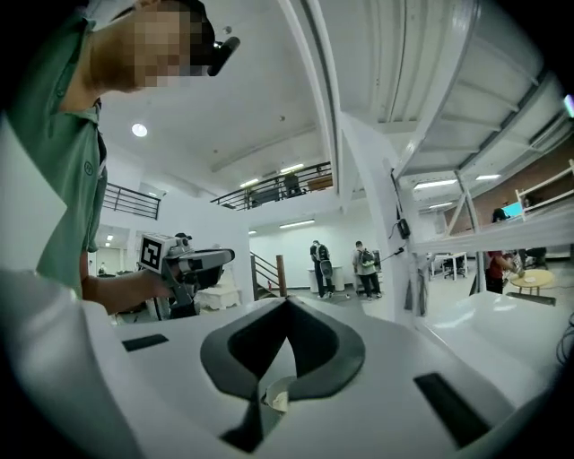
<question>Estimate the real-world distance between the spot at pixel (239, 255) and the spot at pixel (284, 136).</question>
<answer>5.10 m</answer>
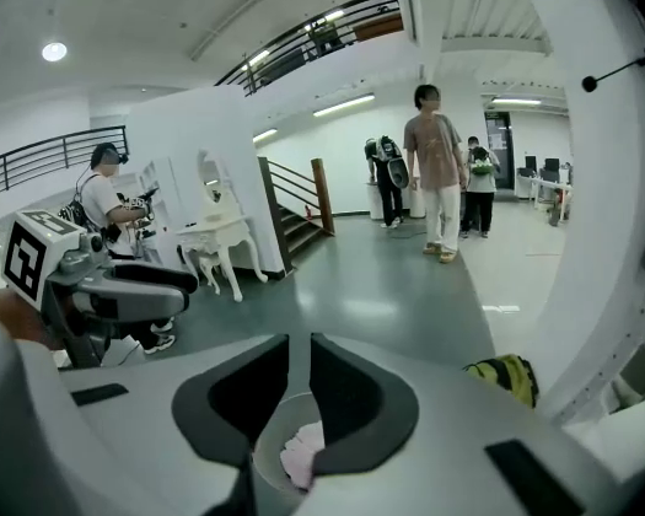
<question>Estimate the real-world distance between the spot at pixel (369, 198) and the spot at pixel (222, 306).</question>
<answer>3.01 m</answer>
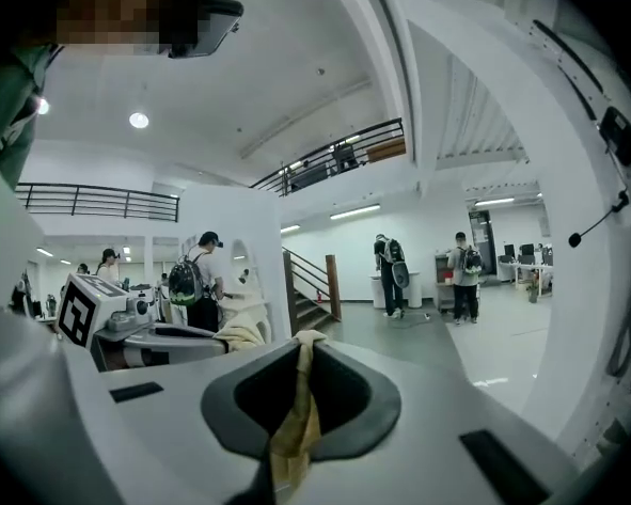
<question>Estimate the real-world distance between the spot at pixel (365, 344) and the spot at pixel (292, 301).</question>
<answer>1.14 m</answer>
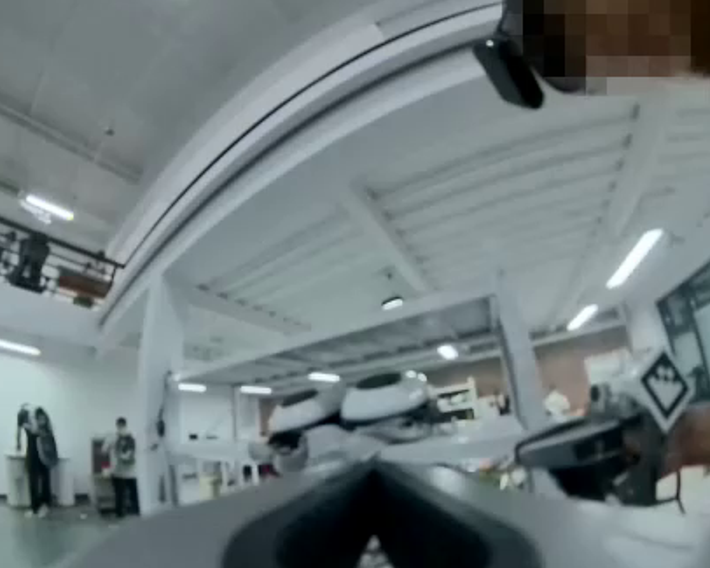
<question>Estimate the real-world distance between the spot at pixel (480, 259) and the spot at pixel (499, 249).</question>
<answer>0.22 m</answer>
